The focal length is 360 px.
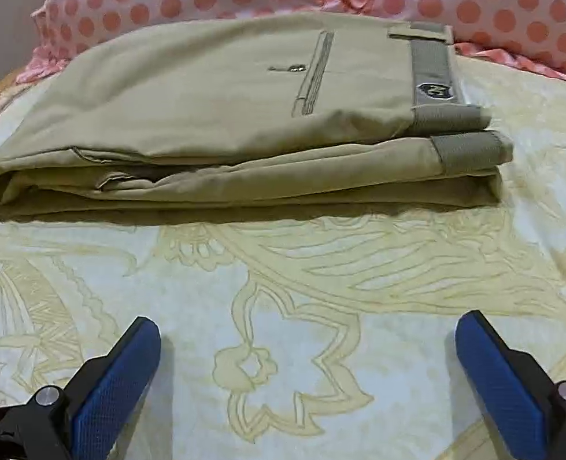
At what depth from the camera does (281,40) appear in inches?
9.70

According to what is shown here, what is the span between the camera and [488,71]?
284 mm

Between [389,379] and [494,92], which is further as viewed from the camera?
[494,92]

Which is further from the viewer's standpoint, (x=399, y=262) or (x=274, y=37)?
(x=274, y=37)

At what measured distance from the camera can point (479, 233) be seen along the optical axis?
0.138 meters

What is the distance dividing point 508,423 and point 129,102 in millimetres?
253

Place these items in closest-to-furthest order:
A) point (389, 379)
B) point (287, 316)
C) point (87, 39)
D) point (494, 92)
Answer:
point (389, 379), point (287, 316), point (494, 92), point (87, 39)

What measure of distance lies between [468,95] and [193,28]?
9.04 inches

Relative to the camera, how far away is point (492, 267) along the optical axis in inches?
4.94

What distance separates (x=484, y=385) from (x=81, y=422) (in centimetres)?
10.4

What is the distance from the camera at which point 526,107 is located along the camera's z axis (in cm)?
22.6

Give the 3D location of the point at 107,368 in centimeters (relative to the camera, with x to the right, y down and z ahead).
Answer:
(-4.7, 3.7, 8.2)

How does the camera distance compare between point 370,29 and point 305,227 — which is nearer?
point 305,227

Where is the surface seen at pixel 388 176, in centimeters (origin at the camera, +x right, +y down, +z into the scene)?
(4.3, -2.2, 14.1)

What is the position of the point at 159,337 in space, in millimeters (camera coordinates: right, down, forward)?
(-42, 37, 112)

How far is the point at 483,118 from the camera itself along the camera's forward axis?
138mm

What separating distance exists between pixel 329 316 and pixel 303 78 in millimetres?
153

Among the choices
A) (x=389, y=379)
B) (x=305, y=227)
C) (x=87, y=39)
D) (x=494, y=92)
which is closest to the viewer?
(x=389, y=379)

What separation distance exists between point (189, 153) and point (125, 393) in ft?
0.325

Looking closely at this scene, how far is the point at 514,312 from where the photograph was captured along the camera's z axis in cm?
10.9

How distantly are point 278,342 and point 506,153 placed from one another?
0.124 m

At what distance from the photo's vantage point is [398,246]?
5.43 inches

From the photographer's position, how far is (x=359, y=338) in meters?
0.112
